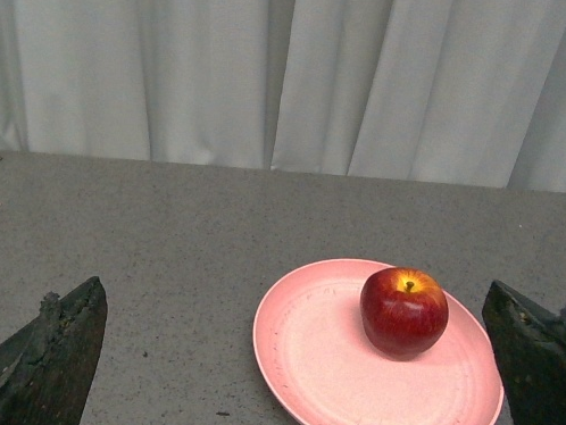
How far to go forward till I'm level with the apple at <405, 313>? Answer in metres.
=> 0.219 m.
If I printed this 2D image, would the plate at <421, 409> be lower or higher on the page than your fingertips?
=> Lower.
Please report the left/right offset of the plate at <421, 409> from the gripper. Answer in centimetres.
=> 13.8 cm right.
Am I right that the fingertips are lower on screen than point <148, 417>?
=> No.
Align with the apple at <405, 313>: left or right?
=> Right.
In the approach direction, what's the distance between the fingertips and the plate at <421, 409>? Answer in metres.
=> 0.171 m.
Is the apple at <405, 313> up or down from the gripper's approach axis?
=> Down.
